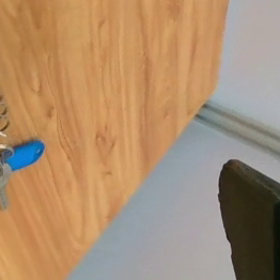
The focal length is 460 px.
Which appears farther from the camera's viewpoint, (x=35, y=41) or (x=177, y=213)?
(x=177, y=213)

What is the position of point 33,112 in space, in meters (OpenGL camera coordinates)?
(-0.081, 0.021, -0.342)

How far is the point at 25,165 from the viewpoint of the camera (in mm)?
356

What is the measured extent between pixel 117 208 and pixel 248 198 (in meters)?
0.48

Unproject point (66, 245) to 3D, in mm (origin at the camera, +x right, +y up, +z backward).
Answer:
(-81, -115, -506)

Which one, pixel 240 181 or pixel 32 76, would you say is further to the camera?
pixel 32 76

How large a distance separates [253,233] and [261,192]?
0.039 feet

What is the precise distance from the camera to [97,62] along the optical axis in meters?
0.39

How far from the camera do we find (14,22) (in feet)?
0.92

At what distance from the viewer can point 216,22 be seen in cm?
60.2

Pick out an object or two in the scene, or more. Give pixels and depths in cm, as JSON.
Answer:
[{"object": "blue key", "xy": [18, 155], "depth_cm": 34.1}]

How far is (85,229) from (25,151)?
0.688ft

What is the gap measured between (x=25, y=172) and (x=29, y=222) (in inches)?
2.54

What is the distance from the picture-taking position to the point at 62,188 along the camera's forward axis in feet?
1.43

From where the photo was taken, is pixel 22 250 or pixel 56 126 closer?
pixel 56 126

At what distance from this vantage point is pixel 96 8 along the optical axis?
351mm

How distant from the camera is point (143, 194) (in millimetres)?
689

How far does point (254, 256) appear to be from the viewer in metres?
0.12
